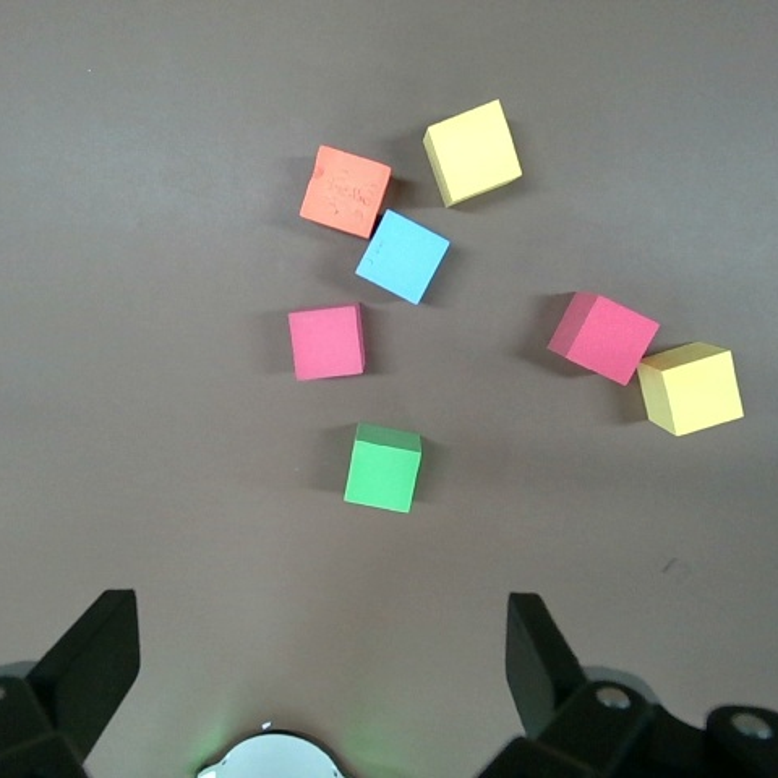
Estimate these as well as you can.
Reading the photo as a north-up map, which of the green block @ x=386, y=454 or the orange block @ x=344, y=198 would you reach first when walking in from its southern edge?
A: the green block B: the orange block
A
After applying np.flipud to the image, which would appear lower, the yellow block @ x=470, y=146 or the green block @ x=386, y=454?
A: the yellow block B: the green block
A
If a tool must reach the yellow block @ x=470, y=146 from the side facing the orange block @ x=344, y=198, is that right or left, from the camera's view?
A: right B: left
B
